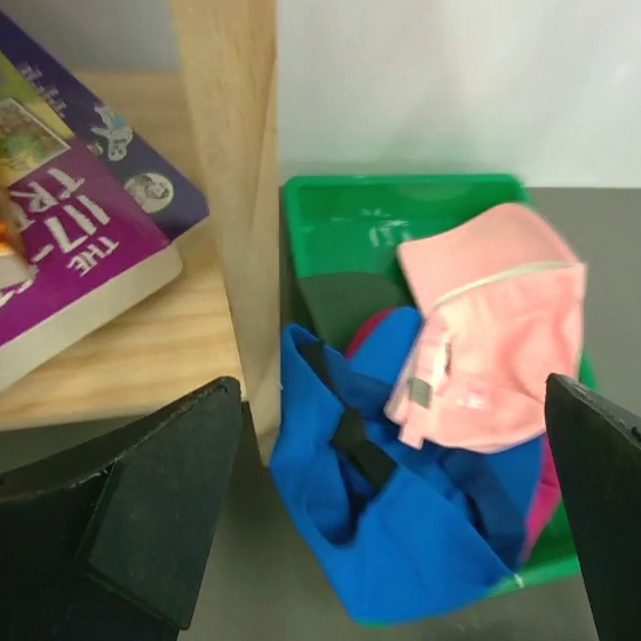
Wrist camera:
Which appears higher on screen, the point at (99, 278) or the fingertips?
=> The point at (99, 278).
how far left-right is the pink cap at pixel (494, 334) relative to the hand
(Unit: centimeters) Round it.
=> Right 10 cm.
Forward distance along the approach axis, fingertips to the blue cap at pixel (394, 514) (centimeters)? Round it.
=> 3 cm.
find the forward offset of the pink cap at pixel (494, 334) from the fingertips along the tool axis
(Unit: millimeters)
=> 222 mm.
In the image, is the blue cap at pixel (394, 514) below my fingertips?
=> Yes.
